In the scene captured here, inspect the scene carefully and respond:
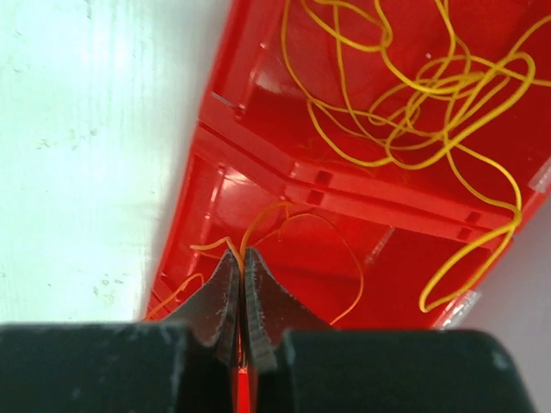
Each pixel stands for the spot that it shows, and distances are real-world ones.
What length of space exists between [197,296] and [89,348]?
0.062m

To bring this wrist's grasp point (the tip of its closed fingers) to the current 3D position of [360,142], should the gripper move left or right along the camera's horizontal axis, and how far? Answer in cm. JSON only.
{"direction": "right", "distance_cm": 6.1}

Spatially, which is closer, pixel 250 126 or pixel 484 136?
pixel 250 126

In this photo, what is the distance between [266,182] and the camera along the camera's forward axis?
6.79 inches

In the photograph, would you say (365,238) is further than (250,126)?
Yes

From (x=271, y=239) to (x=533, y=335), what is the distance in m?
0.168

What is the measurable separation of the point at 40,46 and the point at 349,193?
0.572ft

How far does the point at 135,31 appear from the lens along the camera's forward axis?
190 mm

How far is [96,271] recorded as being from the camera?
0.861 ft

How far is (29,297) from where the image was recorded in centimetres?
26.2

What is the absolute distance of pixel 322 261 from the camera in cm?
29.5

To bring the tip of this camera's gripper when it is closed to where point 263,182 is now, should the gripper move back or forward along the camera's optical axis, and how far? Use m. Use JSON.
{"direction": "forward", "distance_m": 0.025}

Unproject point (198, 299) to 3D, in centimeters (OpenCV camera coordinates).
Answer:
(-1.9, 2.3, 8.9)

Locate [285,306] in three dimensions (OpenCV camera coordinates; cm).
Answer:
(0.2, 2.3, 8.6)

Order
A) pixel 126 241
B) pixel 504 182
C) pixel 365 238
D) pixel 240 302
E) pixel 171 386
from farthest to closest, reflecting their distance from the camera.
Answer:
pixel 365 238 > pixel 126 241 > pixel 504 182 > pixel 240 302 > pixel 171 386

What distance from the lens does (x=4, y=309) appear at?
263mm

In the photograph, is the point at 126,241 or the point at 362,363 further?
the point at 126,241

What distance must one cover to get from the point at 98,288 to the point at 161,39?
0.185 metres

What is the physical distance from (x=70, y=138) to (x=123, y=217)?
6.1cm

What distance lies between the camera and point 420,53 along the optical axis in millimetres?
219

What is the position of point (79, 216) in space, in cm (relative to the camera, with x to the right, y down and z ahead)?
(-13.0, 0.7, 23.7)

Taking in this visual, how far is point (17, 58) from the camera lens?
0.184m

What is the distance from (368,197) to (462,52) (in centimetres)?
10.9

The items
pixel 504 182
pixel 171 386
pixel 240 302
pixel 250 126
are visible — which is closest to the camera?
pixel 171 386

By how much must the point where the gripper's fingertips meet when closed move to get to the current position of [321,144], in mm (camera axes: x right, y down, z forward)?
(35, -49, 35)

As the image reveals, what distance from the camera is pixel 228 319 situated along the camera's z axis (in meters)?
0.077

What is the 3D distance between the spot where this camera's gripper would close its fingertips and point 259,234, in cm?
12.1
